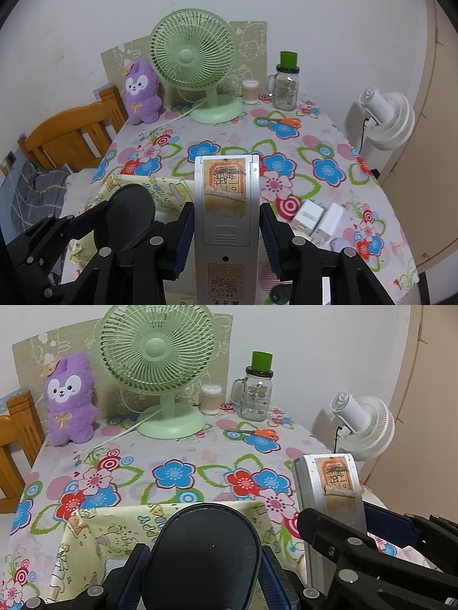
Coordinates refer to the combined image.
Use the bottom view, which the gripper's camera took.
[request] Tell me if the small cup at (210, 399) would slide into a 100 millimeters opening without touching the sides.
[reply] yes
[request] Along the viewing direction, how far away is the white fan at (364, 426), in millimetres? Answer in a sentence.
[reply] In camera coordinates, the white fan at (364, 426) has a depth of 650 millimeters.
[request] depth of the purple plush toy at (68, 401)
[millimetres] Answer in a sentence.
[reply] The distance from the camera to the purple plush toy at (68, 401) is 405 millimeters.
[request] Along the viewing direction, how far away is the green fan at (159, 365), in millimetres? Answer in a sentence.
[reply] The photo places the green fan at (159, 365) at a depth of 333 millimeters.
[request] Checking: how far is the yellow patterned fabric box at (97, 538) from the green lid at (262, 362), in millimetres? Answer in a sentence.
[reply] In the real scene, the yellow patterned fabric box at (97, 538) and the green lid at (262, 362) are separated by 511 millimeters, point to point.
